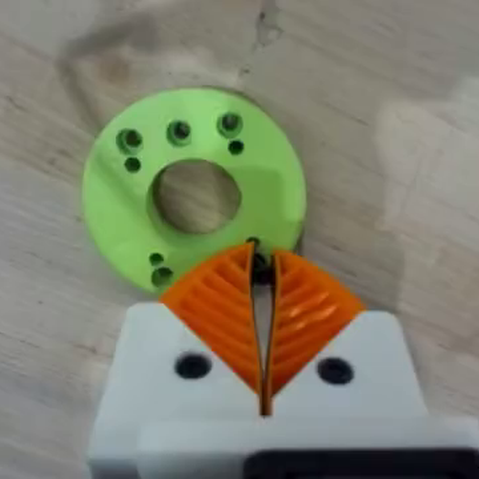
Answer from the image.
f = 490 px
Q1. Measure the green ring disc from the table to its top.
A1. 2.0 cm

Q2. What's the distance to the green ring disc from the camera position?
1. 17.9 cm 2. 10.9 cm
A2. 1

